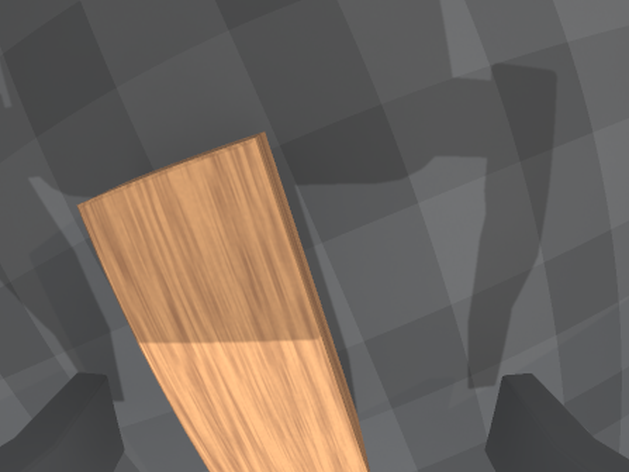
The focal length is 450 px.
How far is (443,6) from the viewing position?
0.09 m

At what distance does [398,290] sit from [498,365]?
39mm

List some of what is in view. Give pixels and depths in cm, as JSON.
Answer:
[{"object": "block", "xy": [234, 328], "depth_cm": 7.2}]

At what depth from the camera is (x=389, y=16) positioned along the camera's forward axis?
8.8 cm

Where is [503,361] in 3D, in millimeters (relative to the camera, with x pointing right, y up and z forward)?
(52, -34, 113)

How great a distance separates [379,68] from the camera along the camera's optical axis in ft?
0.30

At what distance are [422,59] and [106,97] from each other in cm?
7.0

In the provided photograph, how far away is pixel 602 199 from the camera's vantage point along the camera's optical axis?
0.10 metres

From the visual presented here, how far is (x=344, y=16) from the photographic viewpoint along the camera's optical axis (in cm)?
8.8

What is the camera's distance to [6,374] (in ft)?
0.35

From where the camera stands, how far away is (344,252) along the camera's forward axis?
102 millimetres

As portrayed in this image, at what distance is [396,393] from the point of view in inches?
4.45

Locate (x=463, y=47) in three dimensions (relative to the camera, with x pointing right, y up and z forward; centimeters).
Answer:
(3.3, 4.2, 9.1)
